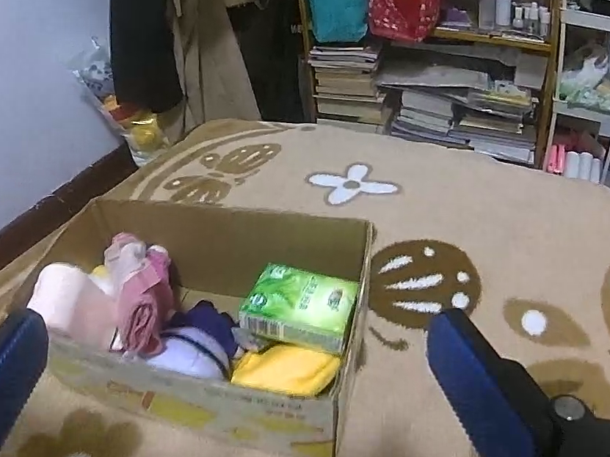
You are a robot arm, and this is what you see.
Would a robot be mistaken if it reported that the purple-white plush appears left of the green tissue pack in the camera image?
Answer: no
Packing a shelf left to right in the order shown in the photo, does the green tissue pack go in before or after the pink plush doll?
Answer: after
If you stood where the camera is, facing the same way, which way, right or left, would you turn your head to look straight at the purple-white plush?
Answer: left
